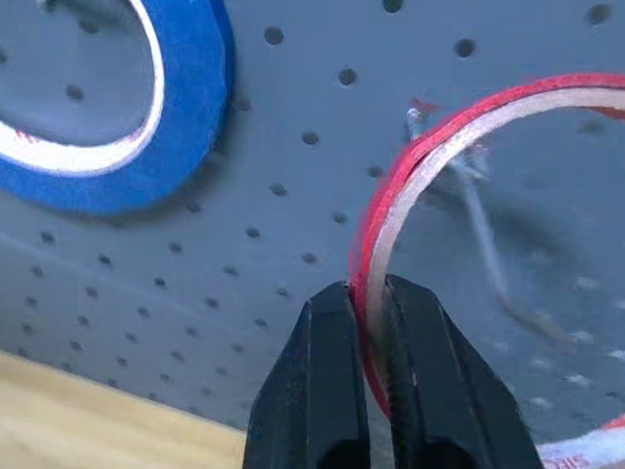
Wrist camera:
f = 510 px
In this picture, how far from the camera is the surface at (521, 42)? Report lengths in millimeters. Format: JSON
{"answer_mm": 143}
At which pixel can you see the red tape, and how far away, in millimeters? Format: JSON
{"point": [548, 278], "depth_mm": 185}
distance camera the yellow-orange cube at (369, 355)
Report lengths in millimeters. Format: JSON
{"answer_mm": null}
